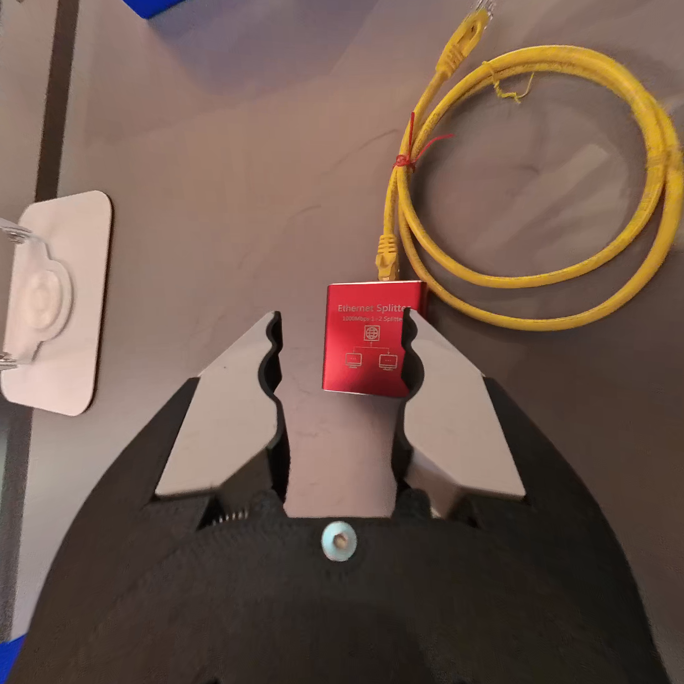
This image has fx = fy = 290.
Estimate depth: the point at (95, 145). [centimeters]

approximately 30.2 cm

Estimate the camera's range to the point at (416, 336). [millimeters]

approximately 112 mm

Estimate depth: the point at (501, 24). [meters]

approximately 0.167 m

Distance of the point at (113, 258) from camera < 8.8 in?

no

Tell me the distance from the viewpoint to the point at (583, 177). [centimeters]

approximately 14.8 cm

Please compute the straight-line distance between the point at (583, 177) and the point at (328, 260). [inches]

approximately 5.7 in

